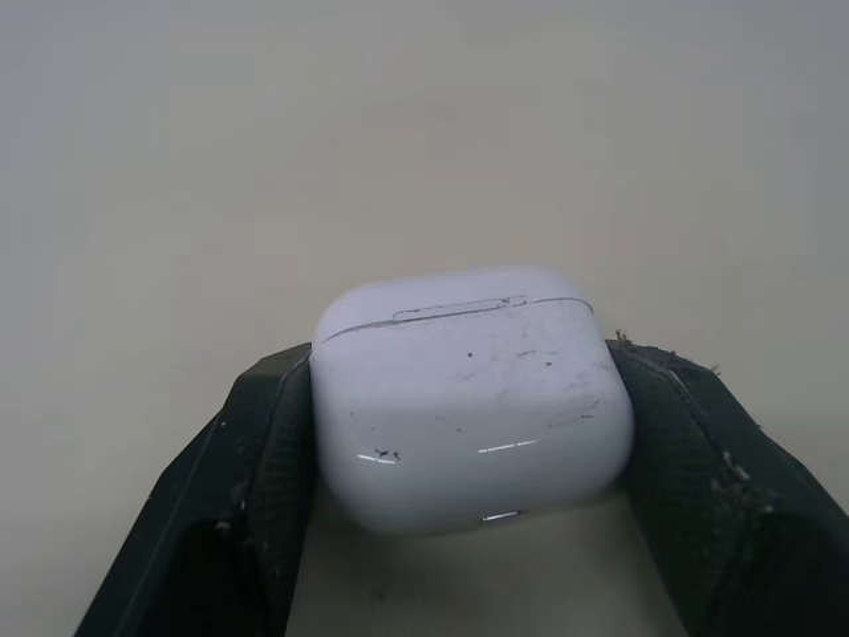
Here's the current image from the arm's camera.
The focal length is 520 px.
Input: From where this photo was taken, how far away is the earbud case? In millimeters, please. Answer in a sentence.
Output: As far as I can tell, the earbud case is 78 millimetres from the camera.
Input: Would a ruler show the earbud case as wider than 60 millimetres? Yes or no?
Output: no
